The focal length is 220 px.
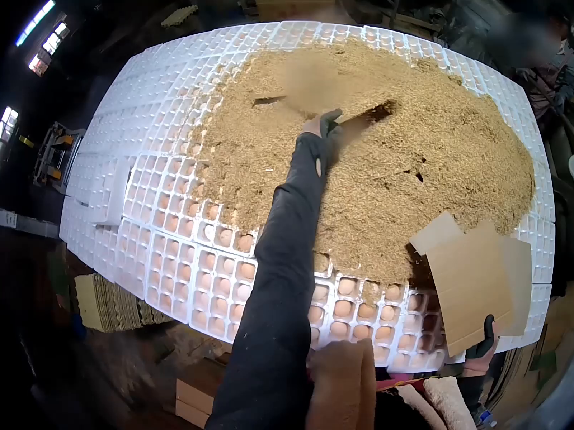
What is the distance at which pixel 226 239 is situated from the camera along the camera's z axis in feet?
1.830

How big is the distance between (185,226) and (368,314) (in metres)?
0.562

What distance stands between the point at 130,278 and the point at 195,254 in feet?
1.037

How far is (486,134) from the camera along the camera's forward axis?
1.248ft

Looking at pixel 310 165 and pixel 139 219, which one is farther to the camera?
pixel 139 219

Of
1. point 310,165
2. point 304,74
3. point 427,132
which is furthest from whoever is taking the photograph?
point 304,74

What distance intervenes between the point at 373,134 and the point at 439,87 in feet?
0.977

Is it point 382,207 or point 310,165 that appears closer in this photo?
point 310,165

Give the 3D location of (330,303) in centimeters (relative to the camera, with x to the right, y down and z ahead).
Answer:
(10.0, 21.1, 48.6)

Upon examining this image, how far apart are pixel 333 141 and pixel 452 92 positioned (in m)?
0.436

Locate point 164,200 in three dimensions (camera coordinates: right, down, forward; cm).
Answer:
(-41.6, -4.5, 66.1)

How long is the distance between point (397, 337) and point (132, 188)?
3.144 feet

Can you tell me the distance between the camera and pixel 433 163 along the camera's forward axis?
15.88 inches

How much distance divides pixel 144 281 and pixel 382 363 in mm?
742

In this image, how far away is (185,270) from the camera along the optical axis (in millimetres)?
594

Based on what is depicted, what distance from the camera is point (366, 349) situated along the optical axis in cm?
21.7

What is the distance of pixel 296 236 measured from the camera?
31.7cm

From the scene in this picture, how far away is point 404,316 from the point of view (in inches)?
17.61

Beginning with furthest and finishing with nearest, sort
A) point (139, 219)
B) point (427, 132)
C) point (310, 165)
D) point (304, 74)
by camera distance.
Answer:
point (139, 219), point (304, 74), point (427, 132), point (310, 165)

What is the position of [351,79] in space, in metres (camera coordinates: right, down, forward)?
(0.165, -0.367, 0.492)

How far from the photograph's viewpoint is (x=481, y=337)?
10.32 inches

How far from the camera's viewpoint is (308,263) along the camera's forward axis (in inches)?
12.02
